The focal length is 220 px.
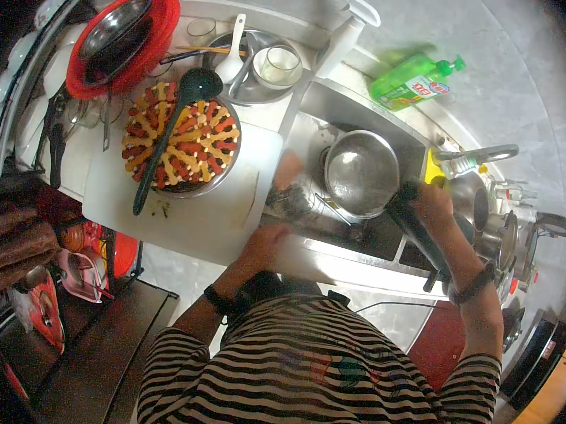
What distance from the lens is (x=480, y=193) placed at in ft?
1.592

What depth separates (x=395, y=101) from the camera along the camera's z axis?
0.441 metres

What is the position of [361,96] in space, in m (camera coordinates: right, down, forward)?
(0.204, -0.308, 0.489)

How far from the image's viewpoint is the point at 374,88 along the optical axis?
0.462 meters

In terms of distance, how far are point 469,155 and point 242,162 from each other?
479 mm

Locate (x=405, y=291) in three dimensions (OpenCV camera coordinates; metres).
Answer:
(0.387, 0.255, 0.577)

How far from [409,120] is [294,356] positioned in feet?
2.102

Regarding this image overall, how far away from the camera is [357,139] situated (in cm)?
64.1

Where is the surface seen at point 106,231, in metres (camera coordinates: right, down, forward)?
(-0.782, 0.082, 0.717)

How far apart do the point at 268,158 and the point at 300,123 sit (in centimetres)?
25.5

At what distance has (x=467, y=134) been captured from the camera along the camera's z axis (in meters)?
0.487

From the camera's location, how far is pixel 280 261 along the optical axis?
1.521 ft

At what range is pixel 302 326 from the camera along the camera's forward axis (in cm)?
27.4

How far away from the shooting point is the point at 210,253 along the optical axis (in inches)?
17.56

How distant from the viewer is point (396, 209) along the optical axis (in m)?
0.470
